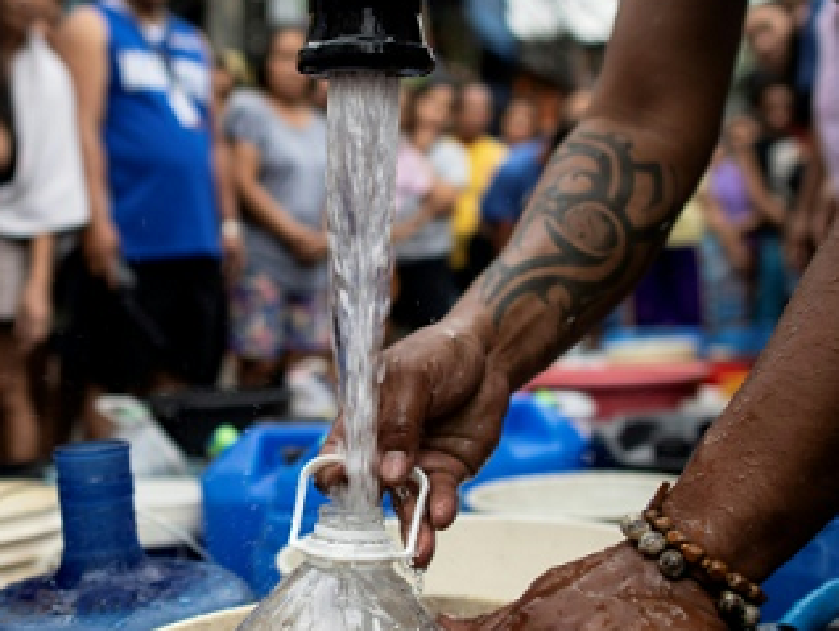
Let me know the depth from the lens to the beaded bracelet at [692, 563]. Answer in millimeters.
roughly 749 millimeters

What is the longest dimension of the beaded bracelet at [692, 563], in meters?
roughly 0.086 meters

